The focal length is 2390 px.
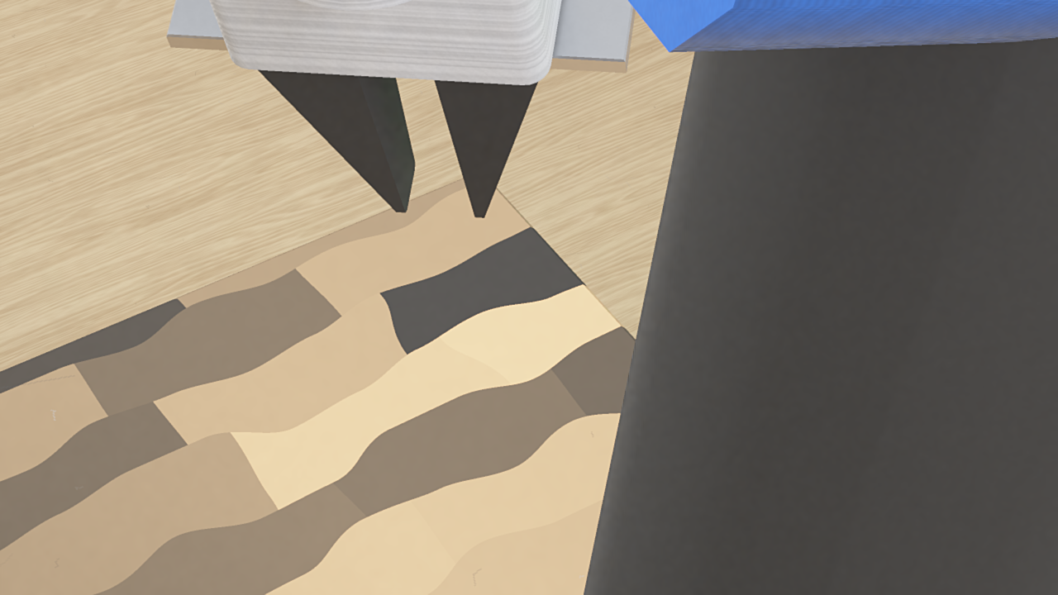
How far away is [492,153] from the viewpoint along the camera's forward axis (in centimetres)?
66.9

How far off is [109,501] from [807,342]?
1.747 feet

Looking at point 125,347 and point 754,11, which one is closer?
point 754,11

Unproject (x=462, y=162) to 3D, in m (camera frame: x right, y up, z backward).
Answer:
(-0.019, 0.038, -0.676)

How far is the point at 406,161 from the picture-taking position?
70.6 centimetres

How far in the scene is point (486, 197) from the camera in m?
0.694

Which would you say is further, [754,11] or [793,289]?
[793,289]

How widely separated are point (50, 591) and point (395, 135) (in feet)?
0.581

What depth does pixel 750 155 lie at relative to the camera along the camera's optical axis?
0.243 metres

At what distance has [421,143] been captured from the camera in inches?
78.15

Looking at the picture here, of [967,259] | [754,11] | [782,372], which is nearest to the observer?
[754,11]

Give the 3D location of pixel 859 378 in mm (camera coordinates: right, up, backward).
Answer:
(34, -8, -246)

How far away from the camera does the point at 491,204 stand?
85.7 centimetres

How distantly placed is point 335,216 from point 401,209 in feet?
3.991

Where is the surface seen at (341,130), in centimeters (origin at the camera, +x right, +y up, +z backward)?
(-5.2, 4.7, -66.9)

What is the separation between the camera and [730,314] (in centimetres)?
25.8

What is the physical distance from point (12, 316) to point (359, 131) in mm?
1200

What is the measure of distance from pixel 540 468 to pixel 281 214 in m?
1.161

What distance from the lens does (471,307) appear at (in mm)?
823

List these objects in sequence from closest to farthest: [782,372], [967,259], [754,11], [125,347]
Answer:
[754,11]
[967,259]
[782,372]
[125,347]

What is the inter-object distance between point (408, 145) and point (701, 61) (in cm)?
45.3

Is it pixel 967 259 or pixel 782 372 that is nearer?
pixel 967 259

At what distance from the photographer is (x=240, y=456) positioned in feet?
2.523
